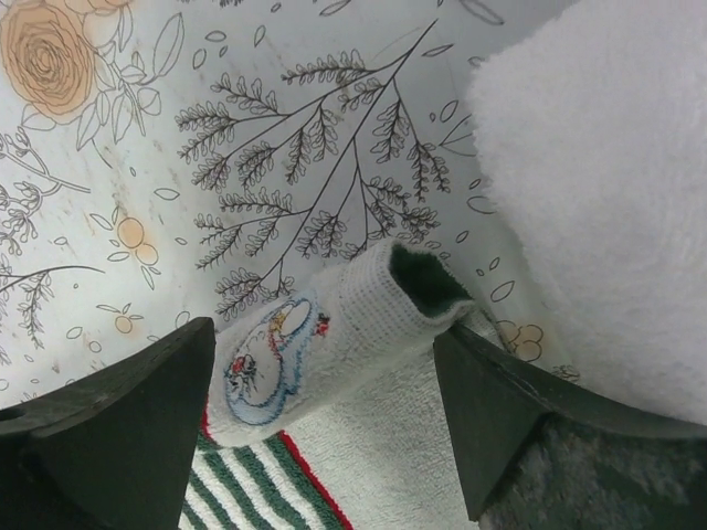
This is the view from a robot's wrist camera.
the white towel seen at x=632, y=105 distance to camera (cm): 7.8
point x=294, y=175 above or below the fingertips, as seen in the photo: above
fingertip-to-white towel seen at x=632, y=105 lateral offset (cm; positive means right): 5.1
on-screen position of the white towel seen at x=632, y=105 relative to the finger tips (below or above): above
